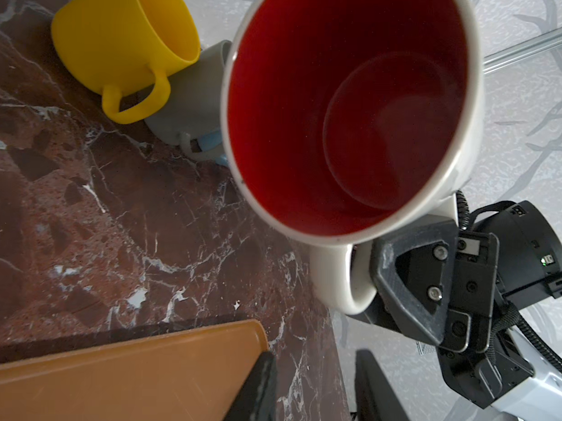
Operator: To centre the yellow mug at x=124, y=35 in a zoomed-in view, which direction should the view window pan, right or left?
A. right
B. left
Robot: B.
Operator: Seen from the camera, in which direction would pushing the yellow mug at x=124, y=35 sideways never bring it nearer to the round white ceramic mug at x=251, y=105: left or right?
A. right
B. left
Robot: B.
